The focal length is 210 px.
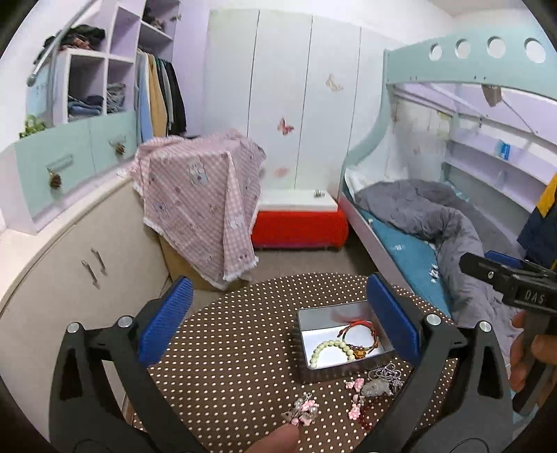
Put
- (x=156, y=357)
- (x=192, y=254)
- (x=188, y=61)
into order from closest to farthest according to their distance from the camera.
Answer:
1. (x=156, y=357)
2. (x=192, y=254)
3. (x=188, y=61)

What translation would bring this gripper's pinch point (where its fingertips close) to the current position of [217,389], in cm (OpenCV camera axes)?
(-8.3, 19.7, 7.8)

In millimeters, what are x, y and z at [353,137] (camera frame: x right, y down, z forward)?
(583, -619, 1562)

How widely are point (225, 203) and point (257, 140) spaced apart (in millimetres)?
800

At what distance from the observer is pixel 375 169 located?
1678 mm

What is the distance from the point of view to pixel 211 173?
34.78 inches

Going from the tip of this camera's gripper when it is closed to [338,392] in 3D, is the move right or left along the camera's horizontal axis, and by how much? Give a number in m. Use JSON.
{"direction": "right", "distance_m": 0.081}

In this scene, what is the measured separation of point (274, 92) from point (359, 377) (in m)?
1.61

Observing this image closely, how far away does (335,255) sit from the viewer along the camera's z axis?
1604mm

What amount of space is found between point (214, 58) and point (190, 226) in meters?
1.20

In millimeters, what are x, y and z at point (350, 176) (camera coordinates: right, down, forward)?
(550, -301, 1595)

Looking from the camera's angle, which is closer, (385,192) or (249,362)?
(249,362)

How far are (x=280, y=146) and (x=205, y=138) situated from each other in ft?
1.91

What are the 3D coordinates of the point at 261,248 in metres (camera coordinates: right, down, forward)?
(-0.138, 0.255, 1.628)

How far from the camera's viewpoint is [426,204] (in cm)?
115.9

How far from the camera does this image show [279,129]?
151.0cm

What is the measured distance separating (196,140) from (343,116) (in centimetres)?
108.4

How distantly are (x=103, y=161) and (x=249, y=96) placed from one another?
1088 millimetres

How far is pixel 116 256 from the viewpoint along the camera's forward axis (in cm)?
66.7

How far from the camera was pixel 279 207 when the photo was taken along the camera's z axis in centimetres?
147.1

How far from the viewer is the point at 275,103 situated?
1414mm

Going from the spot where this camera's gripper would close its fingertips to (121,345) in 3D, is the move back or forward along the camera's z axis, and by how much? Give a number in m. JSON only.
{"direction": "back", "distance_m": 0.082}

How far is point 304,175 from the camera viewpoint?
1693 mm

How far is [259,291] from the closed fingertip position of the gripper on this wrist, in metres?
0.28

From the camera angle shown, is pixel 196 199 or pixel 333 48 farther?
pixel 333 48

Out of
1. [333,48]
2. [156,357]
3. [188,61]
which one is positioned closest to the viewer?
[156,357]

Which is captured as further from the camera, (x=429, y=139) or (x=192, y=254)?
(x=429, y=139)
